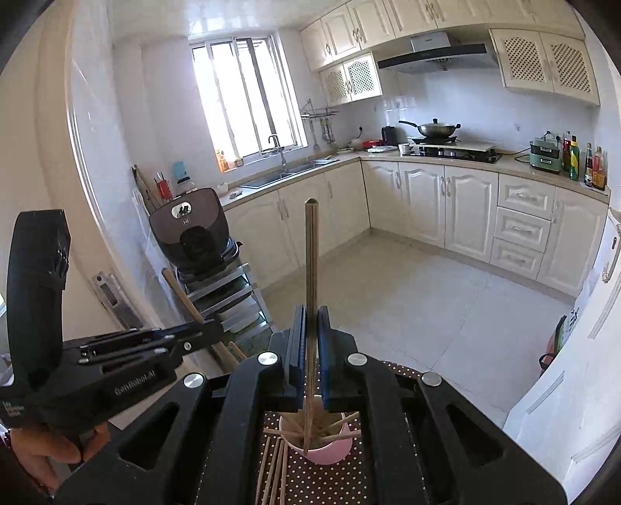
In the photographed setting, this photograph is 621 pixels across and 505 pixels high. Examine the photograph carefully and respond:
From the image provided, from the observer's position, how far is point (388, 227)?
6.707 feet

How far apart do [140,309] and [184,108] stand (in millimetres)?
1783

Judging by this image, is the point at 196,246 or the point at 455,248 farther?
the point at 455,248

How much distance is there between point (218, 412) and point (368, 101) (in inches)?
103.34

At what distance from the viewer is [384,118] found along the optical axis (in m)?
2.014

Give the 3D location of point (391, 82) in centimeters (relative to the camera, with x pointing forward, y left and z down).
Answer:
(163.8, -72.1, -150.1)

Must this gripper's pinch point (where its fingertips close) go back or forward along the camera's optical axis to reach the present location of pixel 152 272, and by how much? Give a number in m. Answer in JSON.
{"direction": "forward", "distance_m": 0.531}

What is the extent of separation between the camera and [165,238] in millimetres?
697

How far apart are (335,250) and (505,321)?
56.84 inches

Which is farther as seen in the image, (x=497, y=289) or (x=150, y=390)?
(x=497, y=289)

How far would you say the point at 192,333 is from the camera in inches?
5.58

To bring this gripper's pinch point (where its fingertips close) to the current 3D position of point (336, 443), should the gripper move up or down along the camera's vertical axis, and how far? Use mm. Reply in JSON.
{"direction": "down", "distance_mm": 175}

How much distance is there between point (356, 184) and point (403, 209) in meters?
0.457

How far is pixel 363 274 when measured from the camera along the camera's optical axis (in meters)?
1.724

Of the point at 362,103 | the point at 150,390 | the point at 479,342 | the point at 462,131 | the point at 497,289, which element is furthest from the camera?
the point at 362,103

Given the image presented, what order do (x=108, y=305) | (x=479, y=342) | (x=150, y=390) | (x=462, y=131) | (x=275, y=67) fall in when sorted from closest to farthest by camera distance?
(x=150, y=390)
(x=108, y=305)
(x=479, y=342)
(x=462, y=131)
(x=275, y=67)

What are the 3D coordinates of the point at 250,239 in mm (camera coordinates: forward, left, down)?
(1560, 399, -87)

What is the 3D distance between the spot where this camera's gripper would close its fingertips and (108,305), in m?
0.377

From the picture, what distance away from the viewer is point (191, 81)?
1.386 metres

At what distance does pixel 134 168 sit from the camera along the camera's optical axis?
1.063 m

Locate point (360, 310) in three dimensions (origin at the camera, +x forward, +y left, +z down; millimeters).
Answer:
(1415, -308, 356)

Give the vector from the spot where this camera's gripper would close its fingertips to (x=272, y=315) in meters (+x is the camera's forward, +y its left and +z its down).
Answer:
(1.408, 0.252, 0.382)

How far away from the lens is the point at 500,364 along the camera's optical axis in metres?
0.796

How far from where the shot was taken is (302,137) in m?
2.156

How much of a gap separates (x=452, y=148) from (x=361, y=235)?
3.723 feet

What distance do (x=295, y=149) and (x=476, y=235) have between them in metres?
1.716

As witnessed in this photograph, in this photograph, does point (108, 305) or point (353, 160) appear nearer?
point (108, 305)
